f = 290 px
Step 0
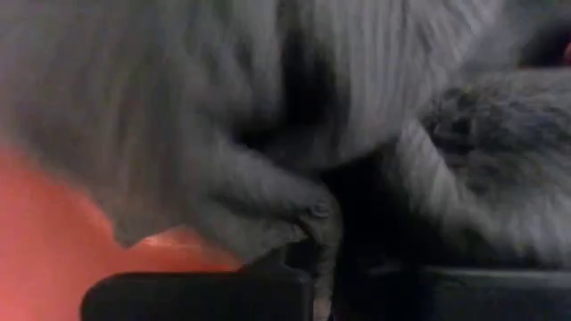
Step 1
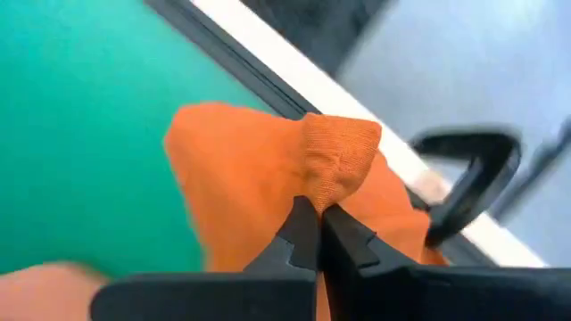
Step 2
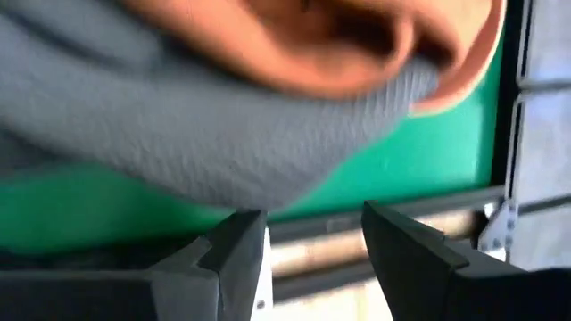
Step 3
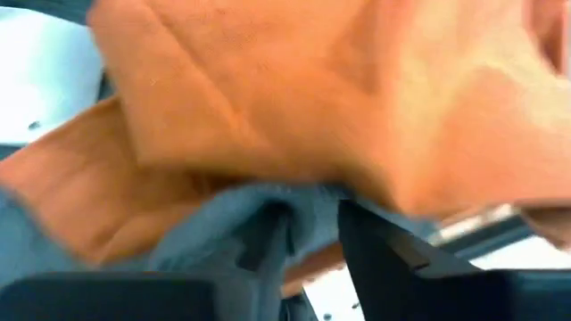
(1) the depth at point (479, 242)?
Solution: 31.0 centimeters
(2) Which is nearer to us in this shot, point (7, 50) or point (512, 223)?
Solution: point (7, 50)
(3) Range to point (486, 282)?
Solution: 3.8 centimeters
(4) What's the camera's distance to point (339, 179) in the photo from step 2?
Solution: 29.0 centimeters
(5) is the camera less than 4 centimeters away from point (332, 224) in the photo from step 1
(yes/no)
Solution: no
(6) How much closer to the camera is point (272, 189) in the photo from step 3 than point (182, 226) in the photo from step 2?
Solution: 15.0 centimeters
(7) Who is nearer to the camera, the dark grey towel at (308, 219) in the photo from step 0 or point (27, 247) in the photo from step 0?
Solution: the dark grey towel at (308, 219) in the photo from step 0
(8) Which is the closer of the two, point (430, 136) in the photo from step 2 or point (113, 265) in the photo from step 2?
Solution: point (113, 265) in the photo from step 2
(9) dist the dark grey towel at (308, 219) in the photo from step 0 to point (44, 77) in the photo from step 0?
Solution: 12.3 centimeters
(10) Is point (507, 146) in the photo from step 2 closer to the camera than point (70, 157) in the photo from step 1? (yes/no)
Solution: no
